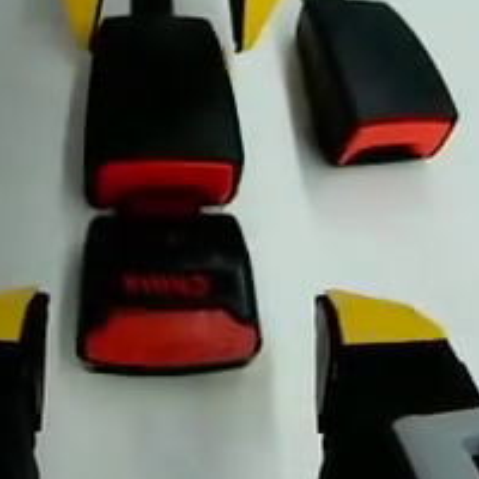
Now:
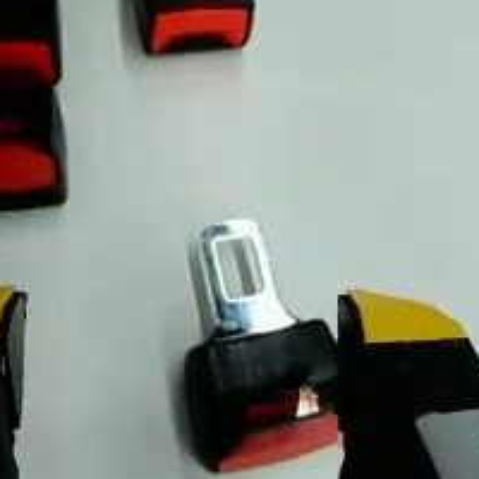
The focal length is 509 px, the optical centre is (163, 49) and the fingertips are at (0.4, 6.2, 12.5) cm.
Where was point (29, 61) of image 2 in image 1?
[205, 183]
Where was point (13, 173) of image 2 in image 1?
[199, 346]
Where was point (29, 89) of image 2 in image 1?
[200, 215]
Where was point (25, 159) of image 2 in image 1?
[216, 329]
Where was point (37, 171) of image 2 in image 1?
[231, 343]
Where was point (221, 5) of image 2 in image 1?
[426, 117]
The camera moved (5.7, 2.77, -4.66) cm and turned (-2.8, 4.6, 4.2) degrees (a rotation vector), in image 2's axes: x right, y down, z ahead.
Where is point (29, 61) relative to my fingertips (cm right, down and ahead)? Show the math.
Same point in image 1: (205, 183)
Lens distortion: small
With the camera's turn undone = (205, 183) rotated by (2.8, -4.6, -4.2) degrees = (172, 154)
Disparity in x = 172 - 29 = 143 px
Pixels from centre = 172 - 163 = 9 px
Depth = (focal length × move right - pixels from centre × move ahead) / disparity = (509 × 5.7 - 9 × (-4.66)) / 143 = (2901.3 - (-41.94)) / 143 = 2943.24 / 143 = 20.6 cm
Right of the camera = (x - centre x) × depth / focal length = (29 - 163) × 20.6 / 509 = -5.4 cm
Down from the camera = (y - centre y) × depth / focal length = (61 - 49) × 20.6 / 509 = 0.5 cm
Offset = (right, down, depth) - fingertips = (-5.4, 0.5, 20.6) - (0.4, 6.2, 12.5) = (-5.8, -5.7, 8.1) cm
Would the fingertips close on that exact spot? no
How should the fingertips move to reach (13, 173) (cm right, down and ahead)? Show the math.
Same point in image 1: (199, 346)
Lens distortion: too large to triangulate
Depth by eye ≈ 16.7 cm
Right of the camera ≈ -5.2 cm
Down from the camera ≈ 4.3 cm
Offset = (right, down, depth) - fingertips = (-5.2, 4.3, 16.7) - (0.4, 6.2, 12.5) = (-5.6, -1.9, 4.2) cm
Would the fingertips close on that exact spot? no
